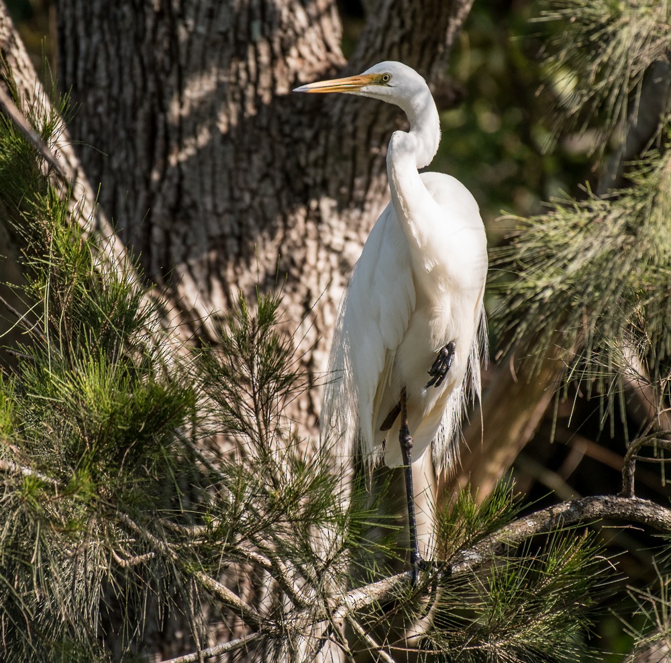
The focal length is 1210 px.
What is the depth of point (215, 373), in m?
1.207
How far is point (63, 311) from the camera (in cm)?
116.4
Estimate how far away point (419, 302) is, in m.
1.666
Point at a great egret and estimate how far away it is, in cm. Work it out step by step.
Location: (410, 299)
Endpoints: (415, 74), (415, 577)
Size in pixels = 577 - 74 = 503 px
Actual size ~ 70.0 cm
Depth = focal length * actual size / size in pixels = 1210 * 70.0 / 503 = 168.4 cm
